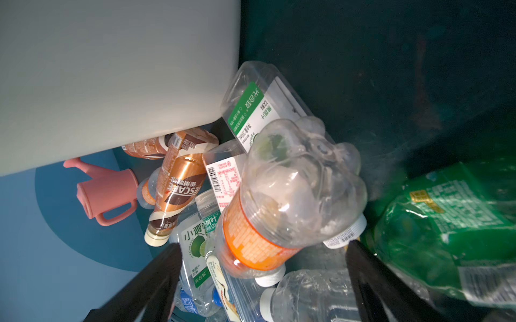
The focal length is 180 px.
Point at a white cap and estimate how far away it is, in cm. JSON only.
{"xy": [273, 280], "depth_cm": 19.9}
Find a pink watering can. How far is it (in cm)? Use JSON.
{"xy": [108, 191], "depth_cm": 48.1}
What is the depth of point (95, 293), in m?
0.543
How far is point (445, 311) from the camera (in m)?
0.139
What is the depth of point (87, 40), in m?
0.094
